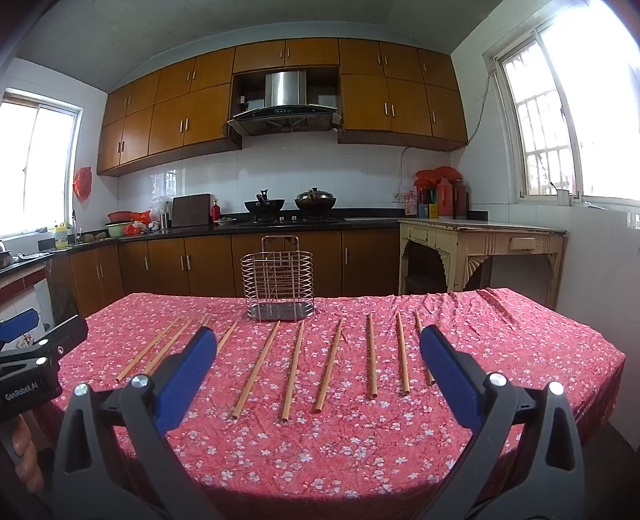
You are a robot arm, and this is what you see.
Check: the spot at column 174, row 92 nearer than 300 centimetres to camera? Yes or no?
yes
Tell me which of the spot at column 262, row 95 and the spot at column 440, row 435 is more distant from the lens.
spot at column 262, row 95
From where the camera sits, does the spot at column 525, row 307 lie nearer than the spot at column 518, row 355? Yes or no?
no
